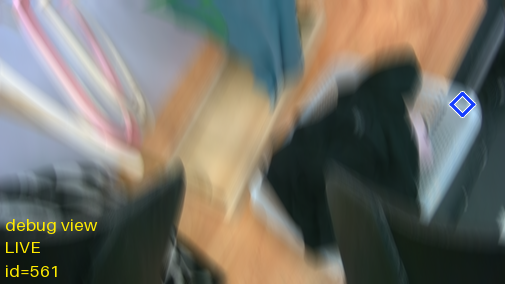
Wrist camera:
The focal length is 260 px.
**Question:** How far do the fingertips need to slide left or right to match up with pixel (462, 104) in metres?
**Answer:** Right by 0.334 m

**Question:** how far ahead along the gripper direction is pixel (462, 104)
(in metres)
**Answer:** Approximately 0.235 m

